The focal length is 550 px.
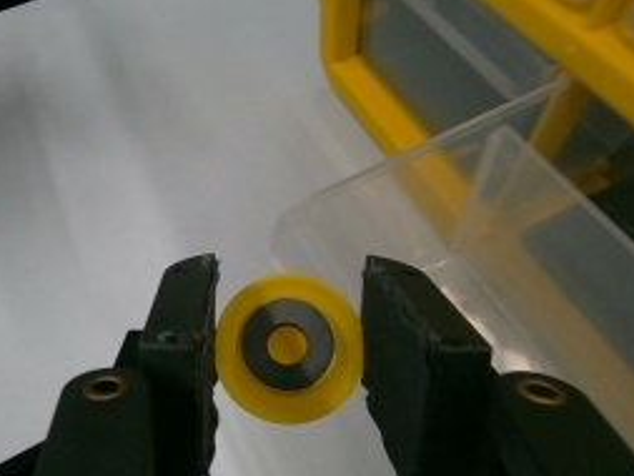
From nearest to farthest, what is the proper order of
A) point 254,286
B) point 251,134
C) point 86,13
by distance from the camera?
point 254,286
point 251,134
point 86,13

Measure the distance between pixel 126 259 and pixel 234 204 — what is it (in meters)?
0.062

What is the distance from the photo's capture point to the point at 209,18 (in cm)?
36.0

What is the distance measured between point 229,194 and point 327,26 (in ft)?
0.329

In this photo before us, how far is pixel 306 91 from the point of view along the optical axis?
0.324 m

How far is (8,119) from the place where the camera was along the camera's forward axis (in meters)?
0.312

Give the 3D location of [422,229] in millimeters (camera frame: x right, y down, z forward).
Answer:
(39, -3, 219)

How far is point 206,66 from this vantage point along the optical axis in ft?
1.102

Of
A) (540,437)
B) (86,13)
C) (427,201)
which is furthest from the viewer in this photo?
(86,13)

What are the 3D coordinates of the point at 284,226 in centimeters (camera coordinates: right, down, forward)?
(-1.0, -0.3, 15.5)

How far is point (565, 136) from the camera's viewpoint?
0.211 meters

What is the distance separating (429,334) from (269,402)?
0.030 metres

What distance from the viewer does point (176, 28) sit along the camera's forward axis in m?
0.356

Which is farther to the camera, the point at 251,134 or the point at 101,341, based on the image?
the point at 251,134

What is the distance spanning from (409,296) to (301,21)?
1.025 ft

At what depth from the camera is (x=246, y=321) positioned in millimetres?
89

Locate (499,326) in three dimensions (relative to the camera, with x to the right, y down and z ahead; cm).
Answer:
(7.5, 3.8, 24.2)

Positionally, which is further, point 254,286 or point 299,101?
point 299,101

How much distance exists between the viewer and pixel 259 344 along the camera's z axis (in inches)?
3.49

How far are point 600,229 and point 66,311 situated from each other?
216mm

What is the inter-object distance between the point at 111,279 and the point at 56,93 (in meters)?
0.145

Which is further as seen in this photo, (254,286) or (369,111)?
(369,111)

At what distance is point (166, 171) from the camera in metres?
0.291
